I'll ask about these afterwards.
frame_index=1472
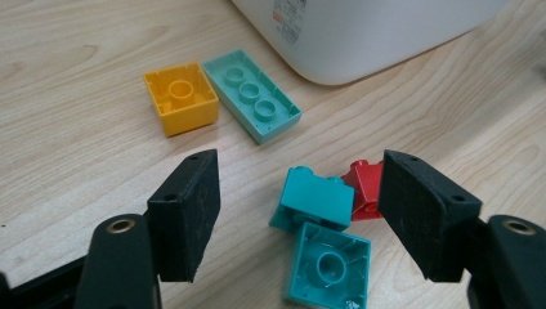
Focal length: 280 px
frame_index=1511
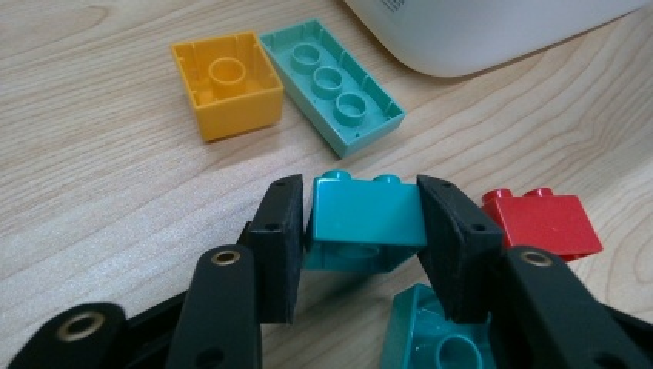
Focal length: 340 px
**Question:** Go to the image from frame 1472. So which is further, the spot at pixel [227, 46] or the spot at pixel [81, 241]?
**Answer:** the spot at pixel [227, 46]

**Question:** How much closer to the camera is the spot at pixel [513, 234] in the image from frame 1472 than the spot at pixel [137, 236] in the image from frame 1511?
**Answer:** 4.8 centimeters

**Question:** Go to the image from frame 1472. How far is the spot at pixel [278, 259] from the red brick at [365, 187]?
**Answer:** 5.4 centimeters

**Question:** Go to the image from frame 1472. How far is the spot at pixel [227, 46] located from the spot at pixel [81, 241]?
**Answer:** 15.2 centimeters

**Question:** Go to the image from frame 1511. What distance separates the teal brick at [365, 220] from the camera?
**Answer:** 8.5 centimeters

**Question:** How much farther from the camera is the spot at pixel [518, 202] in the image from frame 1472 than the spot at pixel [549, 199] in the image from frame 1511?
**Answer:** 7.6 centimeters

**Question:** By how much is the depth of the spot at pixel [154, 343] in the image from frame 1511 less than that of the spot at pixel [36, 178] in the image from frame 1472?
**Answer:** 7.3 centimeters

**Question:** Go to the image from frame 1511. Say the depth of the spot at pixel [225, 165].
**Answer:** 12.6 centimeters

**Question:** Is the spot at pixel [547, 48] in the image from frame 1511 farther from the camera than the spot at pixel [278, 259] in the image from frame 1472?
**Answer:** yes

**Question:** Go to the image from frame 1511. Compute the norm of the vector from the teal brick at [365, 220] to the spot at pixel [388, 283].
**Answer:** 4.2 centimeters

